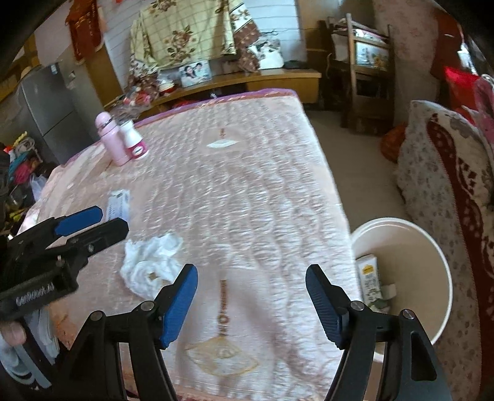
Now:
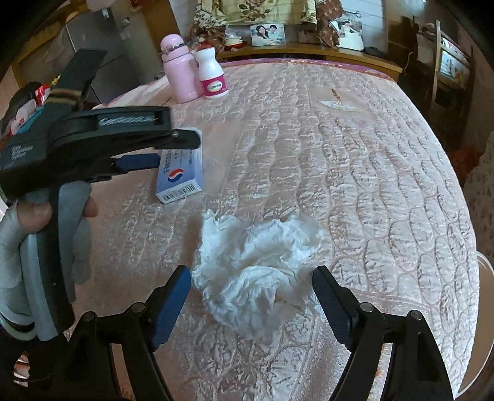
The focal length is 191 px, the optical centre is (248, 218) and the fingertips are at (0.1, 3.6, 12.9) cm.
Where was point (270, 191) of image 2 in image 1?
[162, 222]
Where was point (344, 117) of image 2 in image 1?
[220, 153]
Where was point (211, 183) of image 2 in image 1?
[133, 225]
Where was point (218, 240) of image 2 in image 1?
[134, 253]
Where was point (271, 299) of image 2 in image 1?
[148, 275]
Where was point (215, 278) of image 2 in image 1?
[132, 270]
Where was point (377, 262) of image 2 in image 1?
[214, 249]
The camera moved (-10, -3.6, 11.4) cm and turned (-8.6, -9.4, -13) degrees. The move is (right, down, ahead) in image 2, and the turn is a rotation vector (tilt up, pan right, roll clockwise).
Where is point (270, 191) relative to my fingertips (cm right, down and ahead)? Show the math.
Match in image 1: (162, 222)
Lens distortion: too large to triangulate
Depth ≈ 16.9 cm
Right of the camera = (x − centre x) × depth ÷ focal length = (270 − 248) × 16.9 ÷ 191 = 1.9 cm
Down from the camera = (y − centre y) × depth ÷ focal length = (191 − 218) × 16.9 ÷ 191 = -2.4 cm
From the fingertips = (right, down, depth) − fingertips = (1.9, -2.4, 16.9) − (0.1, 3.6, 12.9) = (1.8, -6.0, 4.0) cm
Between the fingers? no
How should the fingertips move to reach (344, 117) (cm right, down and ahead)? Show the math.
Match in image 1: (220, 153)
Lens distortion: too large to triangulate
Depth ≈ 22.2 cm
Right of the camera ≈ 13.8 cm
Down from the camera ≈ -14.8 cm
From the fingertips = (right, down, depth) − fingertips = (13.8, -14.8, 22.2) − (0.1, 3.6, 12.9) = (13.7, -18.4, 9.3) cm
Between the fingers? no
